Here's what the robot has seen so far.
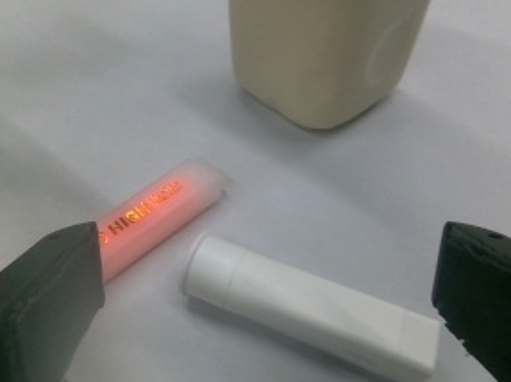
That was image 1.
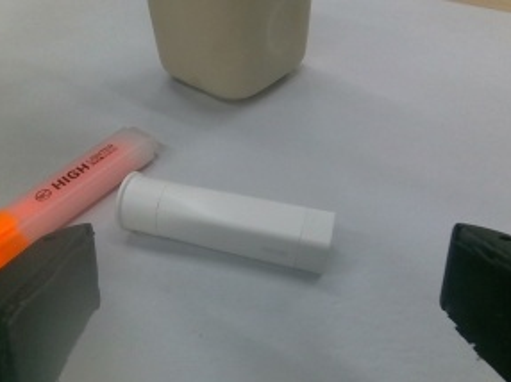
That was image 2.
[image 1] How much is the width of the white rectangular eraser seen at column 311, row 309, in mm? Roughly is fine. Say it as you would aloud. Twenty-three millimetres.
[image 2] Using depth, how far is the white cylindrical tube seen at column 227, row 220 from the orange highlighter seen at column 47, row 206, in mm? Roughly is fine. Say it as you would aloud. Eighty-three millimetres.
